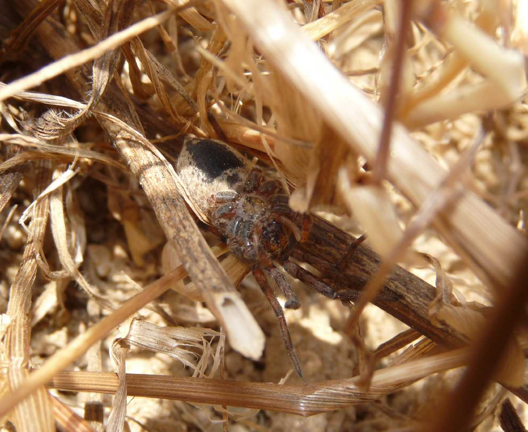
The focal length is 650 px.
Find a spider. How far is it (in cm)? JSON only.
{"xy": [246, 217], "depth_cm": 8.1}
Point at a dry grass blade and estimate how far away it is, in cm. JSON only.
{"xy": [267, 393], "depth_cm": 6.7}
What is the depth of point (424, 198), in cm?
5.3
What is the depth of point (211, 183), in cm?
8.2
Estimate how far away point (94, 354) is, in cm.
8.0
